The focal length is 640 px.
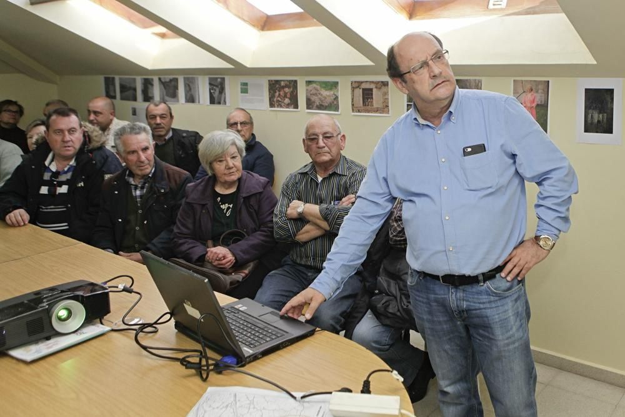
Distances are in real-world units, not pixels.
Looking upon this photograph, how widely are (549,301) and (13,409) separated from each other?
2.48 metres

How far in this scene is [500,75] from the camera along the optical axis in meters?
3.05

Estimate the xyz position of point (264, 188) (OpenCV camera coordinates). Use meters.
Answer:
(-0.25, -0.10, 3.27)

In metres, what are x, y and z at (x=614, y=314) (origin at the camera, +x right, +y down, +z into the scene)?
(1.39, 0.49, 2.93)

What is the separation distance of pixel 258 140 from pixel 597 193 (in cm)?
232

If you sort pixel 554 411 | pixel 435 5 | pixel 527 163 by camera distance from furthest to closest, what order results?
pixel 435 5
pixel 554 411
pixel 527 163

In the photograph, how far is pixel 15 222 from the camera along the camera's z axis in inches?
141

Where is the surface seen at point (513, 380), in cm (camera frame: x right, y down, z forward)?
(62, 53, 195)

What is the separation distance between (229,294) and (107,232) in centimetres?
102

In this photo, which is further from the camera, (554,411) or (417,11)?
(417,11)

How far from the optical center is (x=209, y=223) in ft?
10.7

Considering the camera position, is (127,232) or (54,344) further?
(127,232)

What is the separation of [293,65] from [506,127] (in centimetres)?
225

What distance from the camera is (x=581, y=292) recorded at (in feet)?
9.91

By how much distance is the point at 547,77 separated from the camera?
2924 mm

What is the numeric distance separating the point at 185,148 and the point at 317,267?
2112mm

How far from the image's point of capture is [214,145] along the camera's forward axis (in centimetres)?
322

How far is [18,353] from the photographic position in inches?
72.3

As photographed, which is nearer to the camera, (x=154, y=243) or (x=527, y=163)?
(x=527, y=163)

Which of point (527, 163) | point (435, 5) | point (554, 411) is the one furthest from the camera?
point (435, 5)

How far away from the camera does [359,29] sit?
10.2 feet

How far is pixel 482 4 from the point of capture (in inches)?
122

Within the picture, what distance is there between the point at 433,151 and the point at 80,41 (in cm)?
403
